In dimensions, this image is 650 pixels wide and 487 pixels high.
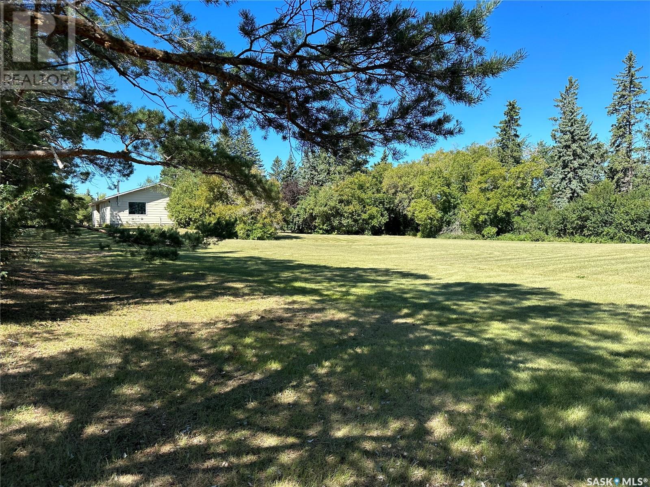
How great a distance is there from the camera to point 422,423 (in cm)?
242

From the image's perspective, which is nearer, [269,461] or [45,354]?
[269,461]

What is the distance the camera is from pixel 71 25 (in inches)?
132

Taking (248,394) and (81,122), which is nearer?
(248,394)

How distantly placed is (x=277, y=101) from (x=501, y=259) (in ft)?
38.4

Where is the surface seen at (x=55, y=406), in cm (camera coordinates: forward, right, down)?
(248, -194, 117)

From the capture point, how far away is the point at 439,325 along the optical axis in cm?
491

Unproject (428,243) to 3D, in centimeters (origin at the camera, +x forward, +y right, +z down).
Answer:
(2388, 716, -1)

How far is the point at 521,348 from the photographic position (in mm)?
3947

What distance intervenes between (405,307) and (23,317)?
5424mm

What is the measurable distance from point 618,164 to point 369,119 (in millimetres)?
38334

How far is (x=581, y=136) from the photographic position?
110 feet

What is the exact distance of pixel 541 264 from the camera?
466 inches

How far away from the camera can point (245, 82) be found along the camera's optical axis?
174 inches

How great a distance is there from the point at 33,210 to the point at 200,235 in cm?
250

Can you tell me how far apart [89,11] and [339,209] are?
28.7 meters

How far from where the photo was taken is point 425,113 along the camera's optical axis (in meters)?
4.59

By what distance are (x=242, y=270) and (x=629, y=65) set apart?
42352mm

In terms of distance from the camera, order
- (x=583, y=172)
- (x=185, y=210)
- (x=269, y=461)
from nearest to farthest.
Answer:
(x=269, y=461) → (x=185, y=210) → (x=583, y=172)

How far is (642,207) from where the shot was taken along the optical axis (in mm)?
22469

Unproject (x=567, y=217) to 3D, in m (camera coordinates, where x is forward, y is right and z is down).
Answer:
(25.61, 18.04, -1.95)

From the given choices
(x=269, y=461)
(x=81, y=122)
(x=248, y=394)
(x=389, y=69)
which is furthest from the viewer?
(x=81, y=122)

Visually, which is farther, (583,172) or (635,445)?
(583,172)
